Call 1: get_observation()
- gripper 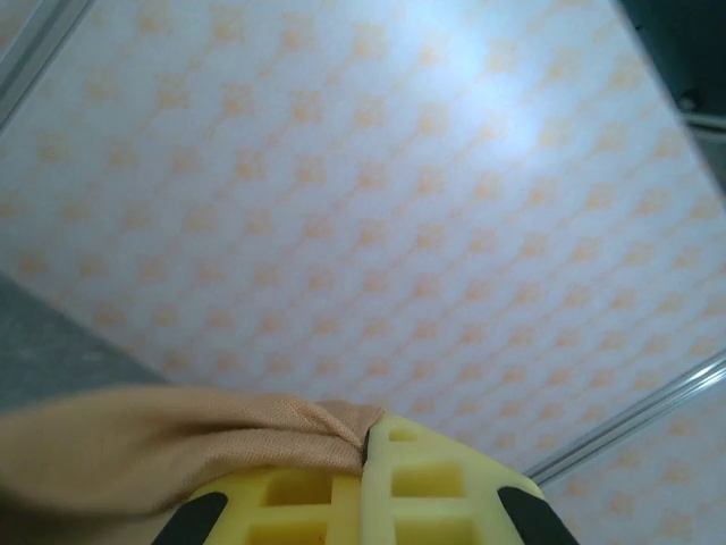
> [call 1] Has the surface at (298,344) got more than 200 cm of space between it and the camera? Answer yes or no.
No.
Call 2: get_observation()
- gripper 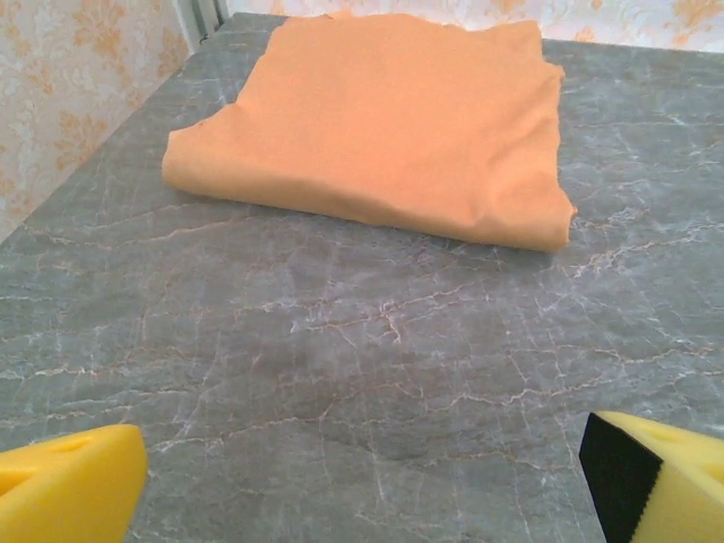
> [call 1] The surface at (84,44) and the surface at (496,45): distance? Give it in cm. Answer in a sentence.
Measured in 3D, the distance from the surface at (84,44) to the surface at (496,45) is 55.8 cm.
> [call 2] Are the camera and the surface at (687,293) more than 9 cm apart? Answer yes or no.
Yes.
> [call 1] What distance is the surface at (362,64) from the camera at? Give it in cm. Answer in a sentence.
The camera depth at the surface at (362,64) is 61.9 cm.
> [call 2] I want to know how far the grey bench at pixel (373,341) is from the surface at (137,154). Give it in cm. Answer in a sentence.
The Euclidean distance from the grey bench at pixel (373,341) to the surface at (137,154) measures 20.9 cm.
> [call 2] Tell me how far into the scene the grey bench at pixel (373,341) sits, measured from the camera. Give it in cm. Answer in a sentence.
Seen from the camera, the grey bench at pixel (373,341) lies at a depth of 20.0 cm.
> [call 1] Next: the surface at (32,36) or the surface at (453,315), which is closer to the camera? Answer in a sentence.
Of the surface at (32,36) and the surface at (453,315), the shallower in depth is the surface at (32,36).
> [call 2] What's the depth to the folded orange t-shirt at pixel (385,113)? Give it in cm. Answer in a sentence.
The folded orange t-shirt at pixel (385,113) sits 25.8 cm from the camera.
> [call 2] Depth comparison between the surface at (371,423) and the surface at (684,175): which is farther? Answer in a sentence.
Of the surface at (371,423) and the surface at (684,175), the more remote from the camera is the surface at (684,175).
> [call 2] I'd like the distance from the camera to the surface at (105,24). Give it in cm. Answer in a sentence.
The camera sees the surface at (105,24) at a depth of 35.2 cm.
